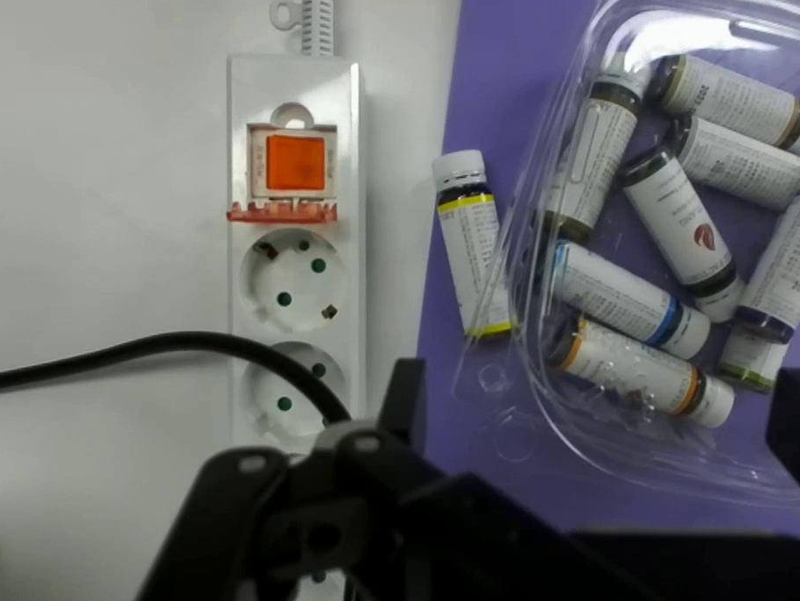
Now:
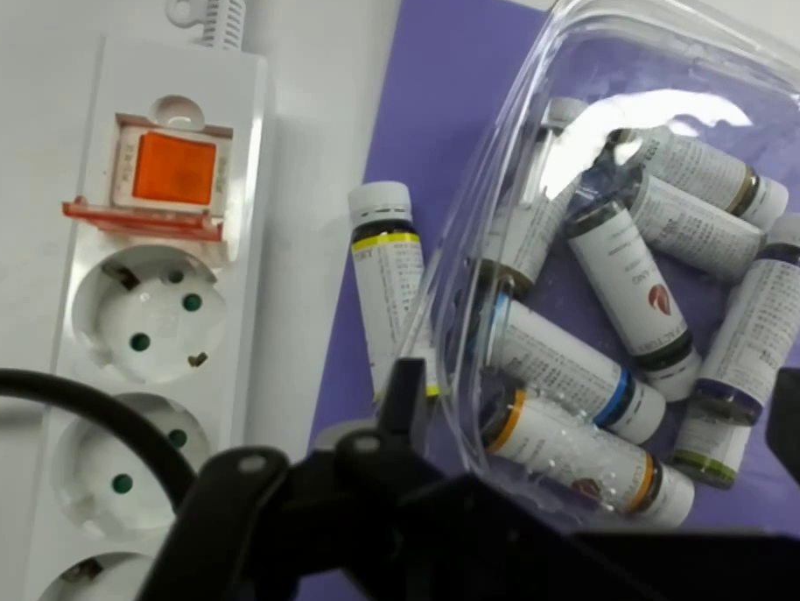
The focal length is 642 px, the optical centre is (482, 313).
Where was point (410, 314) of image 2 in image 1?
[489, 264]
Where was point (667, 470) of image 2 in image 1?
[711, 380]
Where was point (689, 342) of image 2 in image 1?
[733, 271]
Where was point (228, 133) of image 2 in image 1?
[332, 128]
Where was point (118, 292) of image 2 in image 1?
[264, 262]
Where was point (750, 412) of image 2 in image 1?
[781, 333]
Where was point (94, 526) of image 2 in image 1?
[271, 435]
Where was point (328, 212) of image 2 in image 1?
[416, 174]
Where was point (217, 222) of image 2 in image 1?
[332, 204]
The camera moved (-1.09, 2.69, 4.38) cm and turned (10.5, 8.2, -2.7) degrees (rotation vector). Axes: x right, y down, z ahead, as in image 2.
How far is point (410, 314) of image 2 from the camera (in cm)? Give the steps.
Same point in image 1: (489, 264)
Lens distortion: small
Corrected for the turn = (489, 264) rotated by (-10.5, -8.2, 2.7) degrees = (396, 380)
Parallax in y = 380 - 314 = 66 px
Pixels from centre = 380 - 313 = 67 px
Depth = (focal length * move down - pixels from centre * move ahead) / parallax = (642 * 2.69 - 67 * 4.38) / 66 = (1726.98 - 293.46) / 66 = 1433.52 / 66 = 21.7 cm
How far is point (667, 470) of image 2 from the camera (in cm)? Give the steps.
Same point in image 1: (711, 380)
Lens distortion: small
Corrected for the turn = (711, 380) rotated by (-10.5, -8.2, 2.7) degrees = (612, 506)
Parallax in x = 612 - 667 = -55 px
Pixels from centre = 612 - 482 = 130 px
Depth = (focal length * move right - pixels from centre * move ahead) / parallax = (642 * (-1.09) - 130 * 4.38) / (-55) = (-699.78 - 569.4) / (-55) = -1269.18 / (-55) = 23.1 cm
